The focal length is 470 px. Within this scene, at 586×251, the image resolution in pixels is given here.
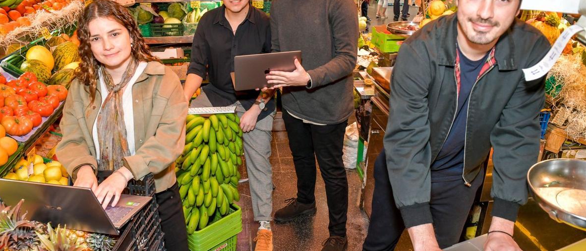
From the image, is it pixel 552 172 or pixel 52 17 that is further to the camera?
pixel 52 17

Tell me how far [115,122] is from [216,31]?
1.16 metres

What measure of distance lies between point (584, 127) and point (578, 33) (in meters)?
1.78

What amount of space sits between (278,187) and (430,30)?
2.73 metres

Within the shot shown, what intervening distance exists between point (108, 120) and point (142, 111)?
0.16 metres

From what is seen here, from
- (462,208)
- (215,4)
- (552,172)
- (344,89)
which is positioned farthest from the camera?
(215,4)

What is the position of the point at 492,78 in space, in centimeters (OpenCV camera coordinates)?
(75, -18, 174)

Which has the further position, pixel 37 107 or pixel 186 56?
pixel 186 56

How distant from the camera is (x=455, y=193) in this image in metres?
2.11

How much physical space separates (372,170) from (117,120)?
1952mm

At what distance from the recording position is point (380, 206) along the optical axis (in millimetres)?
2219

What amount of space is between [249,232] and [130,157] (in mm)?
1822

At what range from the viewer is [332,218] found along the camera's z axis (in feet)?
10.8

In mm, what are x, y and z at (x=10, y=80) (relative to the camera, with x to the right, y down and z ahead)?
(-1900, -305, 3159)

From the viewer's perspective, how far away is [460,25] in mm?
1651

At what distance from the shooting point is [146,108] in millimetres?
2224

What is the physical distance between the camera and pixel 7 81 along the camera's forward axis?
3.14 m

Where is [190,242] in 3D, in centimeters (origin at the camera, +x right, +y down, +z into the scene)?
(-64, 73, 293)

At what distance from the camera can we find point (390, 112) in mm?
1779

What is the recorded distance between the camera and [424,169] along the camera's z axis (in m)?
1.72

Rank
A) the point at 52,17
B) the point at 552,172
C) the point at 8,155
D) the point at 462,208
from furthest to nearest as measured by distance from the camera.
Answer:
the point at 52,17
the point at 8,155
the point at 462,208
the point at 552,172

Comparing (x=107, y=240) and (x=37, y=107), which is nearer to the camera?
(x=107, y=240)

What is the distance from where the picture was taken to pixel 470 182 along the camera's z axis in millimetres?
2115
